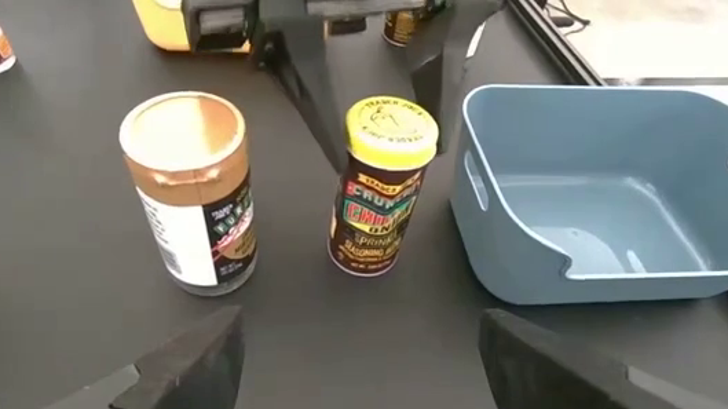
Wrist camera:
What's the overall length of the tan-topped jar near column 180, row 132? Use a full sentence.
The true length of the tan-topped jar near column 180, row 132, not its pixel size, is 11.5 cm.
How long is the yellow-lidded round spice jar near column 390, row 124, measured along its longest visible side? Use a full sentence.
Tip to tip, the yellow-lidded round spice jar near column 390, row 124 measures about 11.3 cm.
Planning a pinch grasp: is the tan-topped jar near column 180, row 132 narrower than the 3 cm finger gap? (Y/N)
N.
Any idea how far the yellow-lidded round spice jar near column 390, row 124 is from the tan-topped jar near column 180, row 132? Use a full sentence.
Taking depth into account, the yellow-lidded round spice jar near column 390, row 124 and the tan-topped jar near column 180, row 132 are 10.3 cm apart.
Tell me the width of the yellow-lidded round spice jar near column 390, row 124 in the real world. Use a full sentence.
The yellow-lidded round spice jar near column 390, row 124 is approximately 4.3 cm in width.
I'm trying to tell which is farther from the camera, the tan-topped jar near column 180, row 132 or the blue plastic bin near column 606, row 194. Use a full sentence.
As for the tan-topped jar near column 180, row 132 and the blue plastic bin near column 606, row 194, the farther away is the blue plastic bin.
